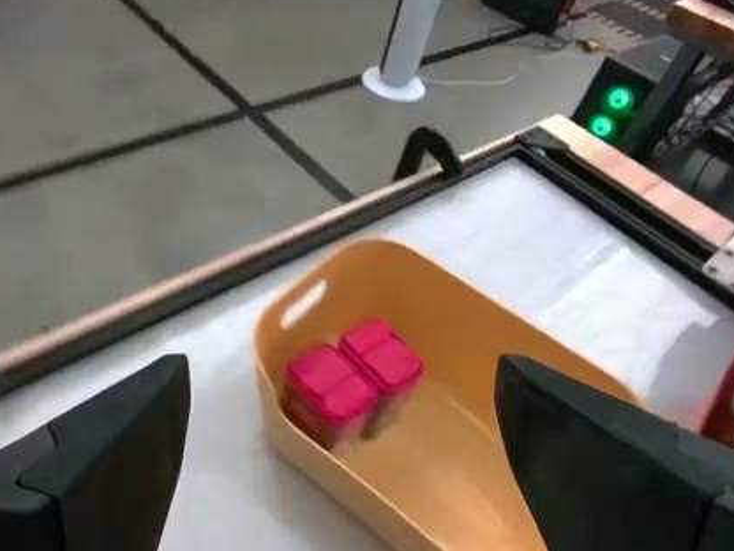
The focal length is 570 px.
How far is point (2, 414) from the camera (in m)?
0.464
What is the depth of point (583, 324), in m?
0.637
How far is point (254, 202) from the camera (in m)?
1.953
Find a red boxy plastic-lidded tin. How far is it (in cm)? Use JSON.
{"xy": [373, 347], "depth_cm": 46.8}
